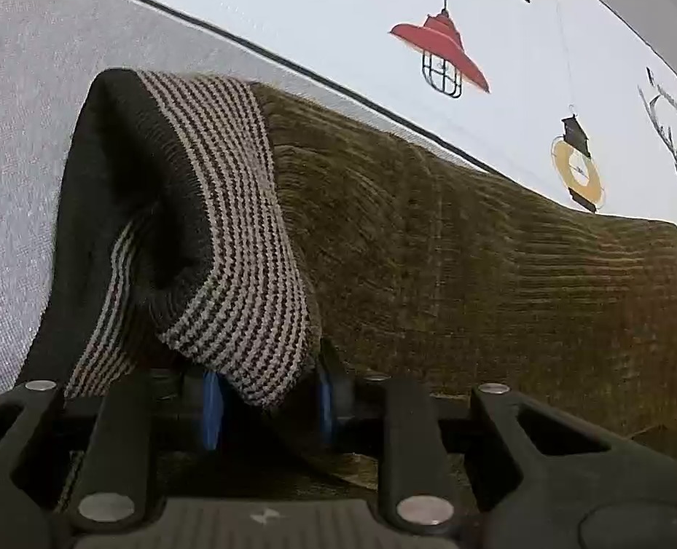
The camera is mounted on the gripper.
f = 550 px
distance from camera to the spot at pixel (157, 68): 218 mm
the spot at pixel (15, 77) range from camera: 182 mm
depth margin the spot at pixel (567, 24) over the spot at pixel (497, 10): 59 mm
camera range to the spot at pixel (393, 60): 294 mm
